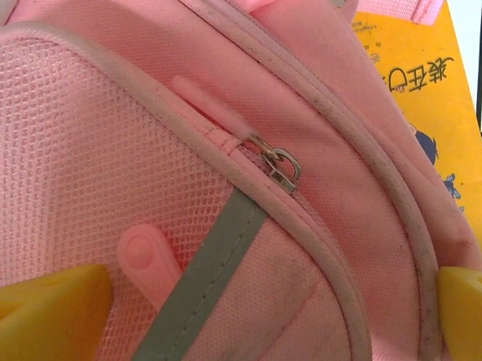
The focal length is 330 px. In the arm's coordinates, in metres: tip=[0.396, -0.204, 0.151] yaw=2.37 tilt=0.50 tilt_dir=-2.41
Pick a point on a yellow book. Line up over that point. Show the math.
Yellow book: at (436, 110)
Where the gripper would land: (271, 282)
Error right in the picture ~ 0.119 m
Error up in the picture ~ 0.075 m
Picture right, in the arm's axes = (cos(yaw), sin(yaw)) = (cos(2.37), sin(2.37)) = (-0.717, 0.697)
Picture up, in the arm's axes = (-sin(yaw), cos(yaw)) = (-0.697, -0.717)
Move = error right * picture right + error up * picture up = 0.119 * (-0.717, 0.697) + 0.075 * (-0.697, -0.717) = (-0.138, 0.029) m
Goal = tip + move = (0.396, -0.204) + (-0.138, 0.029) = (0.258, -0.175) m
Distance to move = sqrt((-0.138)**2 + 0.029**2) = 0.141 m
Lined up before moving (within 0.02 m)? 0.141 >= 0.02, so no
